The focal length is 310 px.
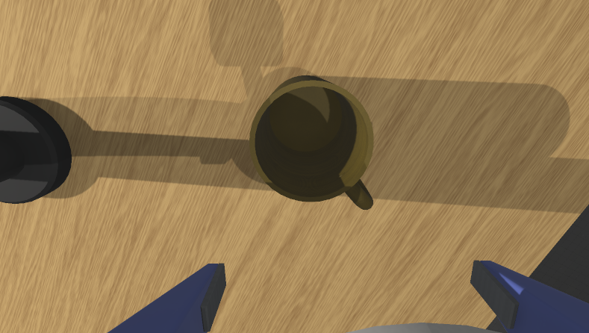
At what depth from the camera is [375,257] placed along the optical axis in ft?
1.026

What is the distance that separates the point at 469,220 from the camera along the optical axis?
0.300 meters

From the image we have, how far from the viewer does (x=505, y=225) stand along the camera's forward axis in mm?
302

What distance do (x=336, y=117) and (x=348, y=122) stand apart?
3.8cm

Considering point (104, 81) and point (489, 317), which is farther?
point (489, 317)

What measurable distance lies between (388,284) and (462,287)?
78 mm

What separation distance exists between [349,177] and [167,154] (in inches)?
6.95

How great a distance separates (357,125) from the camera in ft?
0.648

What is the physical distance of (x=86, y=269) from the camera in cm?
31.7

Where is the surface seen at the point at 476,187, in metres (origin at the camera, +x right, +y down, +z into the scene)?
(0.170, 0.019, 0.290)

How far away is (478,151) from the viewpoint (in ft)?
0.917

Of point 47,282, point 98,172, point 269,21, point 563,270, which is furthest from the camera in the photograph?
point 563,270

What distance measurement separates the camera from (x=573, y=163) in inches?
11.12

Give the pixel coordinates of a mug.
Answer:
(313, 142)

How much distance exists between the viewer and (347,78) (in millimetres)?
261

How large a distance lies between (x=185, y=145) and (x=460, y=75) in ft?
0.796

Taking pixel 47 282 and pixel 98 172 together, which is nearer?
pixel 98 172

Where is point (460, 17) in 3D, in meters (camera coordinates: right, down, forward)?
(0.132, -0.118, 0.246)
